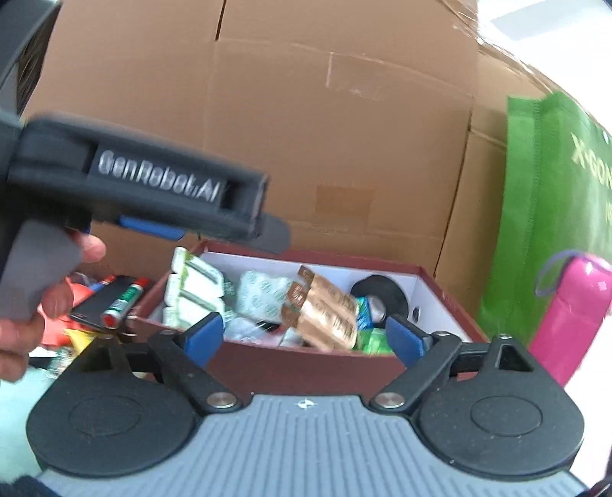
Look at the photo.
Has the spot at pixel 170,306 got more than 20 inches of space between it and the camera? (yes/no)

No

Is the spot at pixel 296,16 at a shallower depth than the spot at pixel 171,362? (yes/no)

No

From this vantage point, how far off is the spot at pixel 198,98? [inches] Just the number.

11

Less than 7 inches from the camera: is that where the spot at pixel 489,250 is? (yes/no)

No

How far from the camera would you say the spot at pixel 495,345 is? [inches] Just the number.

3

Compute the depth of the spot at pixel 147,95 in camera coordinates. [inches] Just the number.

11

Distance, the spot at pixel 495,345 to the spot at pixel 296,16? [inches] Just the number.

14

